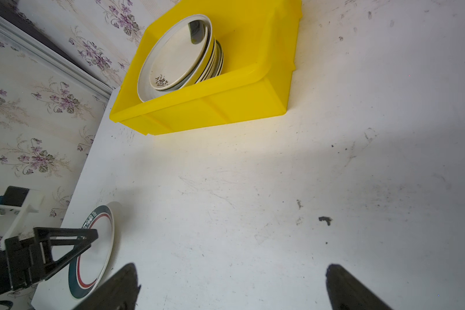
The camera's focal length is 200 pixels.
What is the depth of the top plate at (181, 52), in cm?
35.6
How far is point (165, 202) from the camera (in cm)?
35.8
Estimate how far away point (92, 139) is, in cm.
77.6
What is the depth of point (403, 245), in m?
0.162
